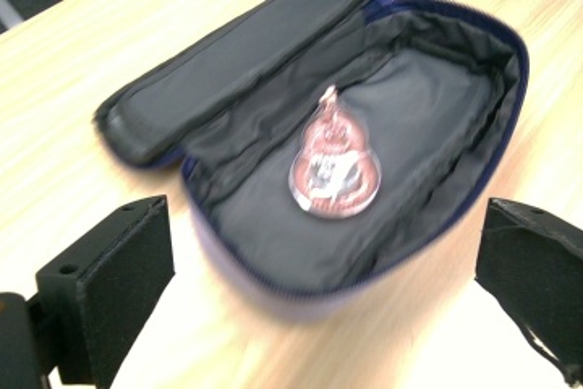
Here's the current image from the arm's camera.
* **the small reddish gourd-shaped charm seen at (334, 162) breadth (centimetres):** 5.2
